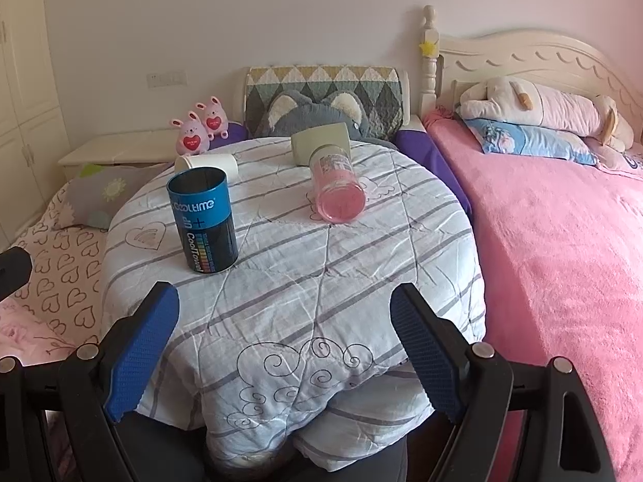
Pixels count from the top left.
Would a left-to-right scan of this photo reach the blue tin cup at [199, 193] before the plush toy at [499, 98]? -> yes
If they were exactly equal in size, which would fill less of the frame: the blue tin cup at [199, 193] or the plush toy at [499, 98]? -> the plush toy
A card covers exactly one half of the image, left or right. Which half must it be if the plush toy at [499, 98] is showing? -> left
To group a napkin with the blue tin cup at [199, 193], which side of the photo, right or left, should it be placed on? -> left
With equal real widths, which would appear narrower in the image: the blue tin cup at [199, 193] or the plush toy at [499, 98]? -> the plush toy
